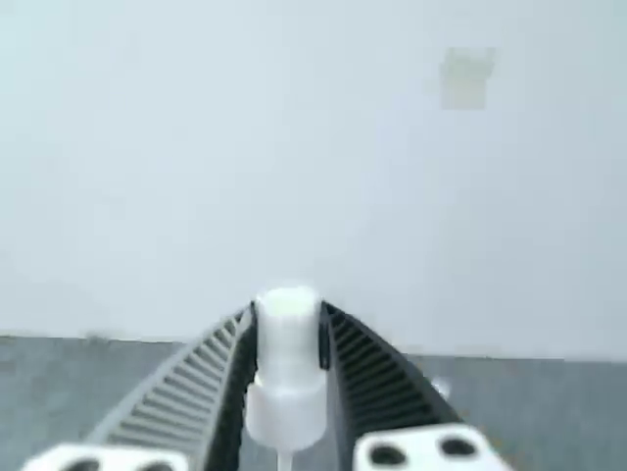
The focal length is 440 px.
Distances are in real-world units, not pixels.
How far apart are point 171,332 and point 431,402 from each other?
55.0cm

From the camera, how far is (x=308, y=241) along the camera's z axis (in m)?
0.535

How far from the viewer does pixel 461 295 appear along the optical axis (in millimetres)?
577

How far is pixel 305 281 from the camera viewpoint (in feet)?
1.833

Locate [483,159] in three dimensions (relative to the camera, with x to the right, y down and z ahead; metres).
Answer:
(0.190, -0.089, 0.494)

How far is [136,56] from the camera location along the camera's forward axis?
43.4cm

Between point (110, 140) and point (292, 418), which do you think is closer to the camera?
point (292, 418)

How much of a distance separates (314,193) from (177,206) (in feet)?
0.519

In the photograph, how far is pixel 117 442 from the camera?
7.4cm

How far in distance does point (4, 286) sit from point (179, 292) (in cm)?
21.3

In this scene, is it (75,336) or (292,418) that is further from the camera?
(75,336)

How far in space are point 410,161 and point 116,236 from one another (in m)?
0.352

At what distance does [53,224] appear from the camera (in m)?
0.512

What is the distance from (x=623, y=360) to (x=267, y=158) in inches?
21.28

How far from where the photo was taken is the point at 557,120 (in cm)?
47.3

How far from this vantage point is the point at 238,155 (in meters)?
0.484

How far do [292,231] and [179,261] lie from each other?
0.143 meters

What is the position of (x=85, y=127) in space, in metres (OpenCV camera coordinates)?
(-0.237, -0.117, 0.464)

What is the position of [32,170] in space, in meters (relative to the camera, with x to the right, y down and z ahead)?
(-0.305, -0.076, 0.483)

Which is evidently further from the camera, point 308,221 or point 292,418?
point 308,221

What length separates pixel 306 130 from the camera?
1.556 feet
